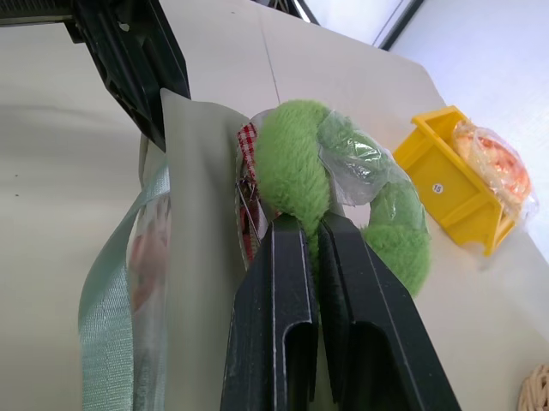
Which has the larger depth value, the spot at pixel (x=135, y=66) or the keychain near (x=297, y=175)?
the spot at pixel (x=135, y=66)

Which object has the greater depth, the spot at pixel (x=328, y=264) or the spot at pixel (x=57, y=116)?
the spot at pixel (x=57, y=116)

I need to know which of the spot at pixel (x=129, y=75) and the spot at pixel (x=220, y=281) is farther from the camera.
the spot at pixel (x=129, y=75)

